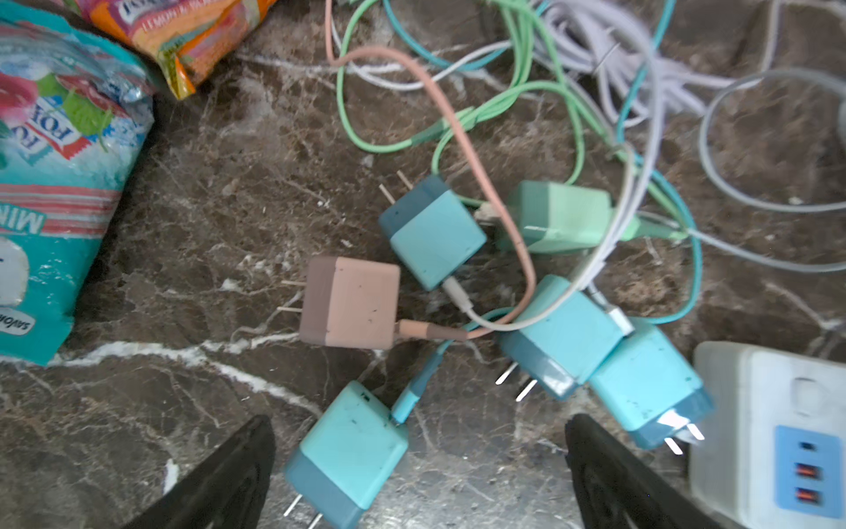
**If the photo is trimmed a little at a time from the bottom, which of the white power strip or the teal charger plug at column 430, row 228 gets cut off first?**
the white power strip

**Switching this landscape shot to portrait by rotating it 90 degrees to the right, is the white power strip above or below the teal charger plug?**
below

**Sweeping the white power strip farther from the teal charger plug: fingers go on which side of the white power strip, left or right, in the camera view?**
left

